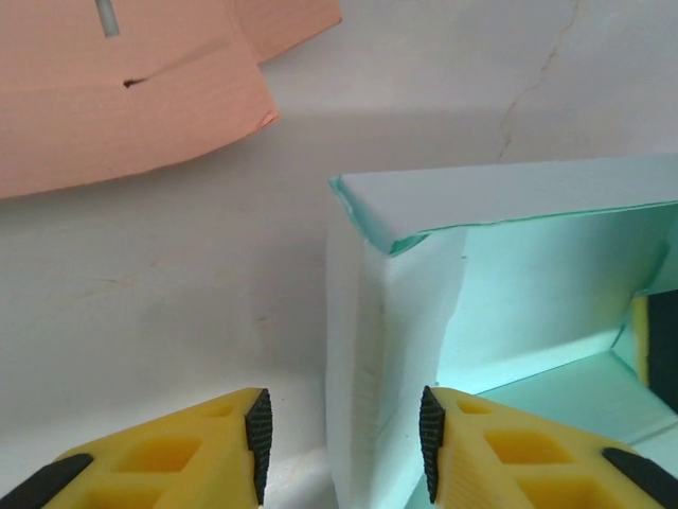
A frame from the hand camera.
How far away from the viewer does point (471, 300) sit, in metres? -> 0.154 m
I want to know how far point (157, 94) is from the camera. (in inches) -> 5.7 in
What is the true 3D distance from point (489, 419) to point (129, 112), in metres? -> 0.143 m
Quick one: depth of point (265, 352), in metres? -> 0.150 m
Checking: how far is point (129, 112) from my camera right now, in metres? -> 0.141 m
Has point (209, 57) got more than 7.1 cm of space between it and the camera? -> yes
